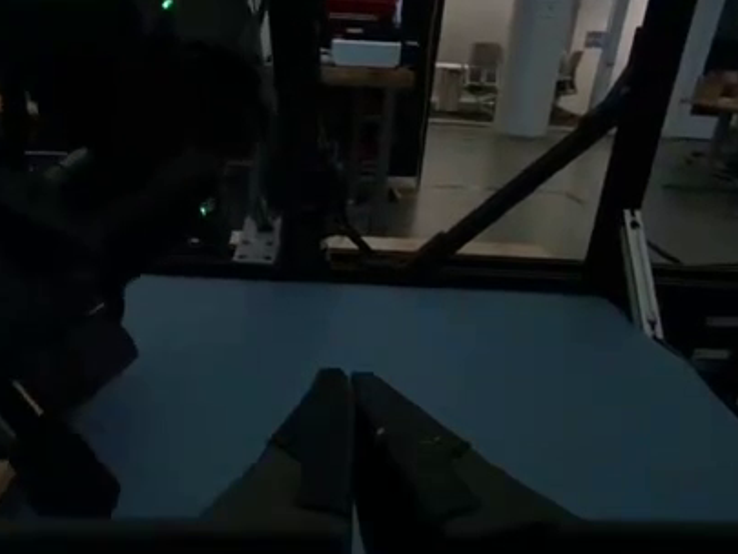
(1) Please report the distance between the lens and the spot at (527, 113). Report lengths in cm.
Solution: Looks like 472.2 centimetres.
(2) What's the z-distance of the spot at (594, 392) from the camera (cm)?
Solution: 52.1 centimetres or so.
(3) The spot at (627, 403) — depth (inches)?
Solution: The spot at (627, 403) sits about 20.1 inches away.
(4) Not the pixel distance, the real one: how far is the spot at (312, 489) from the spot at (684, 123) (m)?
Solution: Close to 5.709 metres.
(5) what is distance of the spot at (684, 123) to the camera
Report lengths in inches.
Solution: Estimated at 198.4 inches.
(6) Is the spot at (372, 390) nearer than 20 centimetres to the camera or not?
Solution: Yes.
